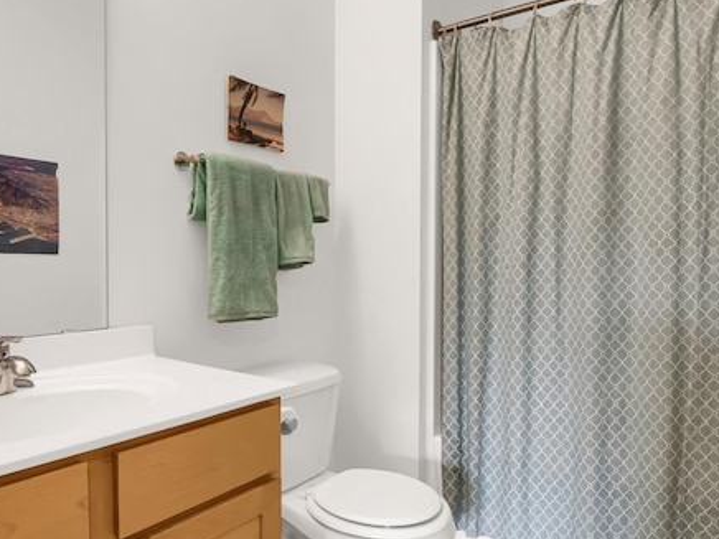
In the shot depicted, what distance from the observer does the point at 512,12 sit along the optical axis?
5.68 ft

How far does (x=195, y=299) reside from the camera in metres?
1.51

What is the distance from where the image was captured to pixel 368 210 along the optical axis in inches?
77.9

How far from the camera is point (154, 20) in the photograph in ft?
4.53

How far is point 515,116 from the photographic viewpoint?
5.72 feet

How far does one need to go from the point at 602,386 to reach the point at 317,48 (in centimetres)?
153

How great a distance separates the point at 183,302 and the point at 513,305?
3.44 feet

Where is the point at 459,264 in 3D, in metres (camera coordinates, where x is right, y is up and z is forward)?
(0.35, 0.02, 1.85)

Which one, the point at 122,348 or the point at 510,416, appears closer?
the point at 122,348

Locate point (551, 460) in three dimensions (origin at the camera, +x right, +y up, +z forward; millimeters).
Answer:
(608, -608, 1691)

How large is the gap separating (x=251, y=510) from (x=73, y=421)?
15.6 inches

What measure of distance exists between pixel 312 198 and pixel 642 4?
1125 mm

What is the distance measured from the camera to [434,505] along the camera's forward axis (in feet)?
4.52

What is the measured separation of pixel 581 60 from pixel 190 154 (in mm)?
1217

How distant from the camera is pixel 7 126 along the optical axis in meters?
1.12

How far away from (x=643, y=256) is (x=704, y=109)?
0.43m

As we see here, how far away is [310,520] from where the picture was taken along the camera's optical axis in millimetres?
1358

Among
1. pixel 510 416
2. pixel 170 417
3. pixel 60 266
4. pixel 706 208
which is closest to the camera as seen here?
pixel 170 417

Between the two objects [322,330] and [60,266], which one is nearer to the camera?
[60,266]

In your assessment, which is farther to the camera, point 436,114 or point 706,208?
point 436,114

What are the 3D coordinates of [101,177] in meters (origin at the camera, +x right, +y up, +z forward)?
(-0.65, 0.23, 1.27)

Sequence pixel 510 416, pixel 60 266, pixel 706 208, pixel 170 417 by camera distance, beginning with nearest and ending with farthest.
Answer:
pixel 170 417 → pixel 60 266 → pixel 706 208 → pixel 510 416

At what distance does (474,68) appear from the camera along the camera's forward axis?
5.95 ft
